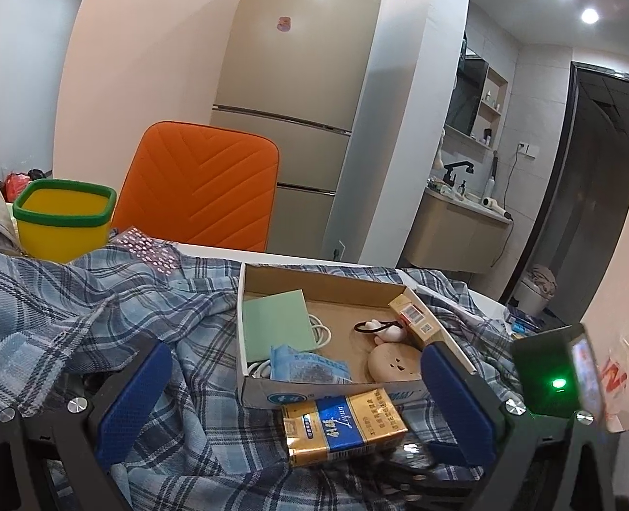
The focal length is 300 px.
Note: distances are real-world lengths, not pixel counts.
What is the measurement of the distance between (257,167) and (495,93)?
208.7 centimetres

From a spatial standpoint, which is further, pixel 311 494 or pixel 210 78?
pixel 210 78

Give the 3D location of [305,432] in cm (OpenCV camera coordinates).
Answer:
(-0.4, 12.7, 18.6)

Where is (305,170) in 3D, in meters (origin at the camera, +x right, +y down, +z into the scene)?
(-0.032, -0.320, 1.090)

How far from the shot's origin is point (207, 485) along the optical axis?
13.4cm

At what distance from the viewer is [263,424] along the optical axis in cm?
21.0

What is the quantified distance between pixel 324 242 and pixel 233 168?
126.3 cm

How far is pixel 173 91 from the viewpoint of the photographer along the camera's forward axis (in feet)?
3.964

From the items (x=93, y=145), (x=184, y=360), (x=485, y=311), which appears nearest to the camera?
(x=184, y=360)

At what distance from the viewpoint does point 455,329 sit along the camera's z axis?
408mm

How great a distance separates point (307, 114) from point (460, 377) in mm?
1066

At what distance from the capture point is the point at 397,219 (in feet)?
4.609

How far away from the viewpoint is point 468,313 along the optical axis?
0.413 m

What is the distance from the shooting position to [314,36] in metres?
0.859

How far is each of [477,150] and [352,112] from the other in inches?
53.86

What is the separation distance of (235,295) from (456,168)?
1.939m

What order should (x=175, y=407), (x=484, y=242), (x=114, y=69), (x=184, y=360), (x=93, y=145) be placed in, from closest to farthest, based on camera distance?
(x=175, y=407)
(x=184, y=360)
(x=114, y=69)
(x=93, y=145)
(x=484, y=242)

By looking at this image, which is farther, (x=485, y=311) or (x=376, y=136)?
(x=376, y=136)

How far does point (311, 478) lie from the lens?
0.570 ft

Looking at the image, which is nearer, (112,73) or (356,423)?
(356,423)

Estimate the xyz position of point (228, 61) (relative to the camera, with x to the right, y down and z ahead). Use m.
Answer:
(-0.279, -0.663, 0.823)

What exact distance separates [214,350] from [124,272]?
136 millimetres

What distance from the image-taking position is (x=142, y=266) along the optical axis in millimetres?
306
